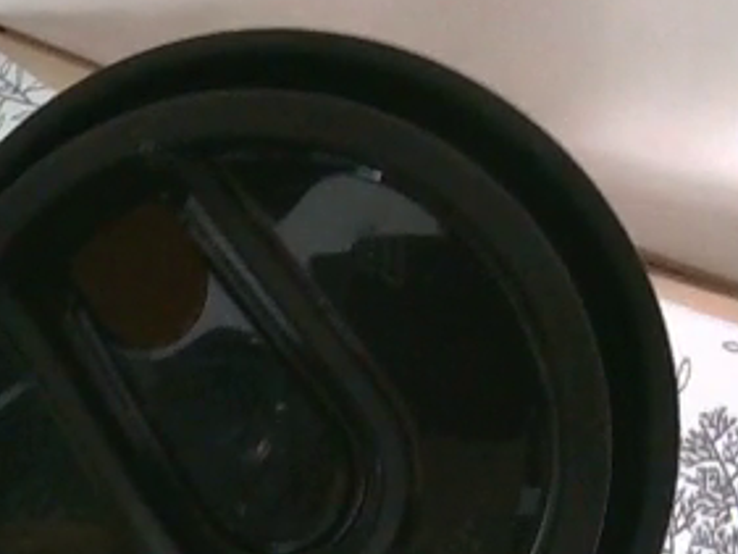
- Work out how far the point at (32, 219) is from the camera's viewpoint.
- ~99 mm
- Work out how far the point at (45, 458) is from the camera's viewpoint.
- ~102 mm
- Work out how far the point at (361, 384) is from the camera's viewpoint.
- ~100 mm
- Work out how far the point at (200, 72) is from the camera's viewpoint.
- ~112 mm
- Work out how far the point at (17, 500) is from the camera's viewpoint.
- ~102 mm
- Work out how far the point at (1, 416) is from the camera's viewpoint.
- ~103 mm
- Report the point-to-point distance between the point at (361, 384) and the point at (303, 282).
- ~12 mm
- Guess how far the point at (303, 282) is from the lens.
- ~101 mm
